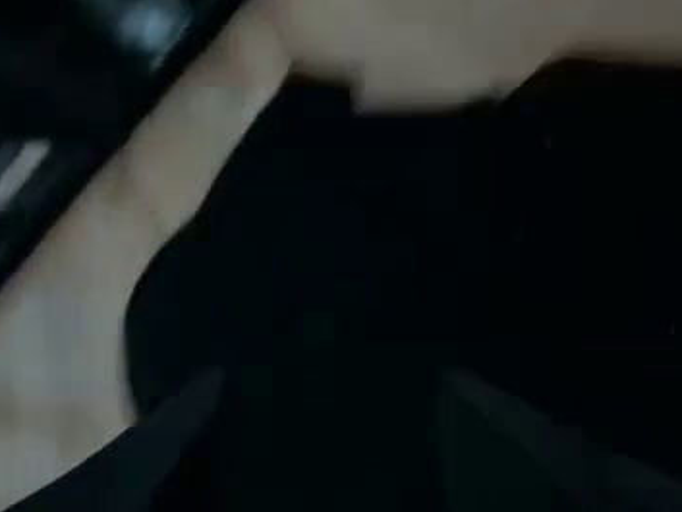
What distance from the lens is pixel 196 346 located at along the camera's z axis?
0.349 m

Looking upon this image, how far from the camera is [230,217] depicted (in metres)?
0.385

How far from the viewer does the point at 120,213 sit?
48.4 centimetres

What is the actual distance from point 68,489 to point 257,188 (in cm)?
32.9

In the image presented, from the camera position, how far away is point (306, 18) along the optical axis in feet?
1.461

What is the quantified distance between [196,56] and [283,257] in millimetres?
261

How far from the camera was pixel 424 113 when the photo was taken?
331 mm

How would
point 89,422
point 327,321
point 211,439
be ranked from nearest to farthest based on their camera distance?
point 211,439, point 327,321, point 89,422

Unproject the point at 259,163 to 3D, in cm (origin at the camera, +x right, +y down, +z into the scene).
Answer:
(-5.2, -5.8, 39.4)

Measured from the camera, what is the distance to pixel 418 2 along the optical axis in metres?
0.378

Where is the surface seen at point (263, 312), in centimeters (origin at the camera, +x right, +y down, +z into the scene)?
(-4.2, 3.0, 33.1)

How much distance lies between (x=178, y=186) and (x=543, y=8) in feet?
0.852

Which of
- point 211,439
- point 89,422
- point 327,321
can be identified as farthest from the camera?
point 89,422

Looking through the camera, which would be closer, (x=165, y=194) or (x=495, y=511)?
(x=495, y=511)

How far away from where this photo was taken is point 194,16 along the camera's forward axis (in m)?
0.518

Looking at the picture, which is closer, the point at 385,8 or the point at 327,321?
the point at 327,321

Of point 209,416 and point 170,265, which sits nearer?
point 209,416

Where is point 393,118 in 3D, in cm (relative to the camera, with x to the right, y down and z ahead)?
(2.7, -7.3, 34.3)

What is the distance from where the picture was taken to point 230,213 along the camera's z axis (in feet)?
1.270

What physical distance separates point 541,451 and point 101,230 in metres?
0.468

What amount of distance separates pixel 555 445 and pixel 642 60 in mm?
241

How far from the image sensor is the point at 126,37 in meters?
0.529

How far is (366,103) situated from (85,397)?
261mm
